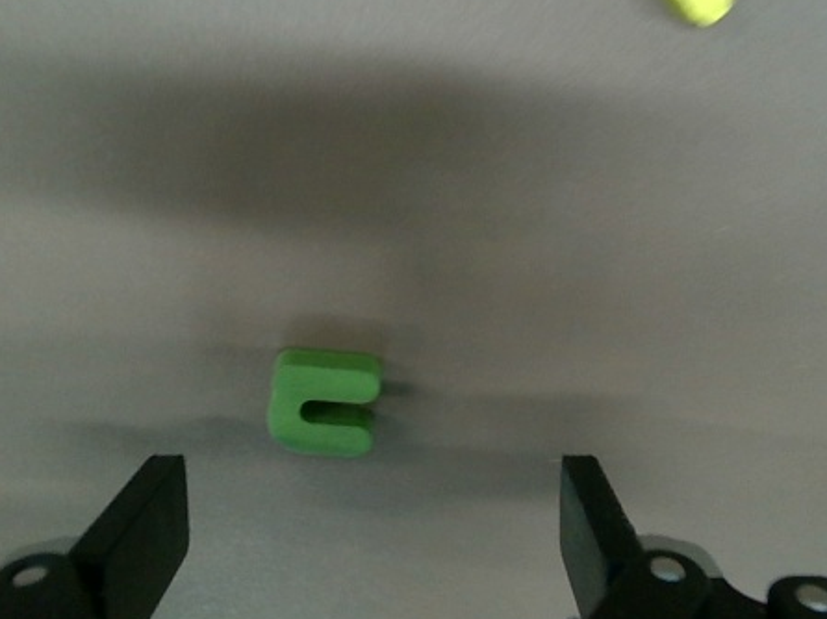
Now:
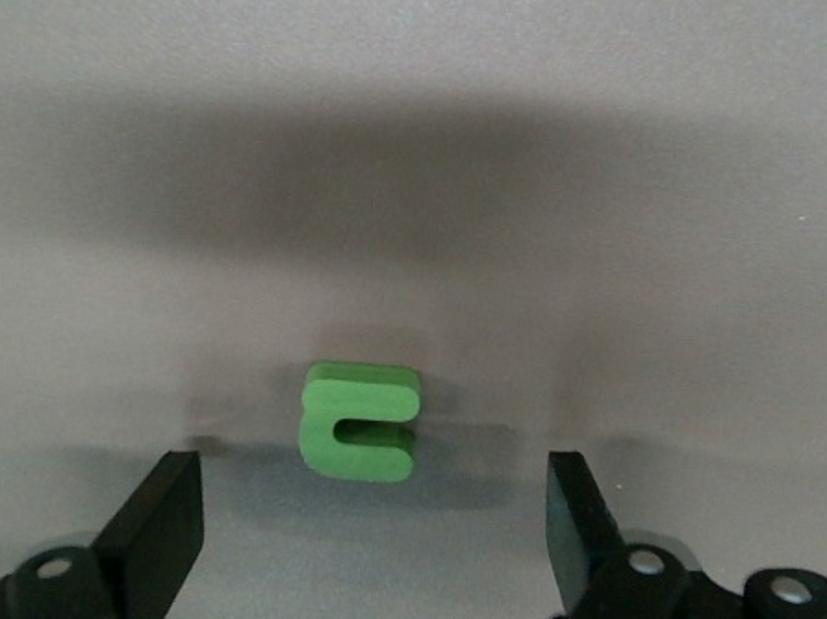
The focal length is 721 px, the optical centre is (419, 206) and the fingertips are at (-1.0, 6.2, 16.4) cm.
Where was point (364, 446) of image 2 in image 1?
[327, 425]
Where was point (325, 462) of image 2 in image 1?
[291, 440]
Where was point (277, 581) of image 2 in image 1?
[242, 545]
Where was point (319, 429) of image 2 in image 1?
[287, 409]
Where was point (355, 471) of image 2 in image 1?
[318, 448]
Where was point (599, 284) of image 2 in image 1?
[549, 262]
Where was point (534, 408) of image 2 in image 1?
[489, 380]
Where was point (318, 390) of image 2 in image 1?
[286, 374]
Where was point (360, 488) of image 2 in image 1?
[323, 461]
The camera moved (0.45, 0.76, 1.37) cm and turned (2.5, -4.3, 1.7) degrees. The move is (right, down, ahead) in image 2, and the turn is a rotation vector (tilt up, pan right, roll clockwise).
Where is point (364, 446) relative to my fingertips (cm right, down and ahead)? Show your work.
Match in image 1: (327, 425)
Lens distortion: small
With the camera's turn undone = (327, 425) rotated by (-2.5, 4.3, -1.7) degrees = (388, 460)
Parallax in x = 388 - 364 = 24 px
Pixels from centre = 388 - 419 = -31 px
Depth = (focal length * move right - pixels from centre * move ahead) / parallax = (721 * 0.45 - (-31) * 1.37) / 24 = (324.45 - (-42.47)) / 24 = 366.92 / 24 = 15.3 cm
Right of the camera = (x - centre x) * depth / focal length = (364 - 419) * 15.3 / 721 = -1.2 cm
Down from the camera = (y - centre y) * depth / focal length = (446 - 206) * 15.3 / 721 = 5.1 cm
From the fingertips = (right, down, depth) - fingertips = (-1.2, 5.1, 15.3) - (-1.0, 6.2, 16.4) = (-0.2, -1.1, -1.1) cm
Between the fingers? maybe
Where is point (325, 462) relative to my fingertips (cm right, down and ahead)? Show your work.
Match in image 1: (291, 440)
Lens distortion: small
With the camera's turn undone = (291, 440) rotated by (-2.5, 4.3, -1.7) degrees = (352, 476)
Parallax in x = 352 - 325 = 27 px
Pixels from centre = 352 - 419 = -67 px
Depth = (focal length * move right - pixels from centre * move ahead) / parallax = (721 * 0.45 - (-67) * 1.37) / 27 = (324.45 - (-91.79)) / 27 = 416.24 / 27 = 15.4 cm
Right of the camera = (x - centre x) * depth / focal length = (325 - 419) * 15.4 / 721 = -2.0 cm
Down from the camera = (y - centre y) * depth / focal length = (462 - 206) * 15.4 / 721 = 5.5 cm
From the fingertips = (right, down, depth) - fingertips = (-2.0, 5.5, 15.4) - (-1.0, 6.2, 16.4) = (-1.0, -0.7, -1.0) cm
Between the fingers? yes
